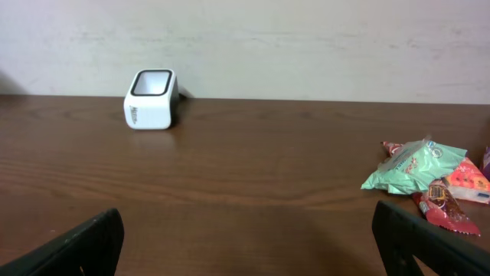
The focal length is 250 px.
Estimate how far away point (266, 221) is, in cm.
29.9
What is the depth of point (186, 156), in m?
0.413
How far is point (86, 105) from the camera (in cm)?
58.7
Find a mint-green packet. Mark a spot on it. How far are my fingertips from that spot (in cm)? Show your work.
Where the fingertips would meet: at (242, 228), depth ≈ 9.5 cm
Mint-green packet: at (426, 160), depth ≈ 32.3 cm
Forward = object depth − fingertip depth = 32.3 − 9.5 = 22.8 cm
Right of the fingertips ≈ 24.1 cm
Down from the fingertips ≈ -0.4 cm
Straight-line distance = √(forward² + right² + down²) = √(22.8² + 24.1² + (-0.4)²) = 33.2 cm
